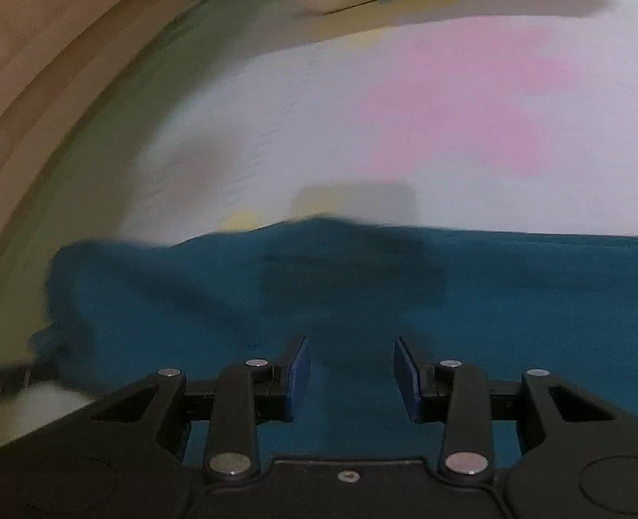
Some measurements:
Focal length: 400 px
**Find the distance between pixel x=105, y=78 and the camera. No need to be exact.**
about 711 millimeters

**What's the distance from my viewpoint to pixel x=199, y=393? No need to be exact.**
about 89 millimeters

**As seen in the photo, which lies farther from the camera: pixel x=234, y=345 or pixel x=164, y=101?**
pixel x=164, y=101

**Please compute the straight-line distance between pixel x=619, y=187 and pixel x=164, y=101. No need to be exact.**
about 724 millimeters

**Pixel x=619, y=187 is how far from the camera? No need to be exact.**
about 244 millimeters

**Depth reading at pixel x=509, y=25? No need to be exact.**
about 416 millimeters

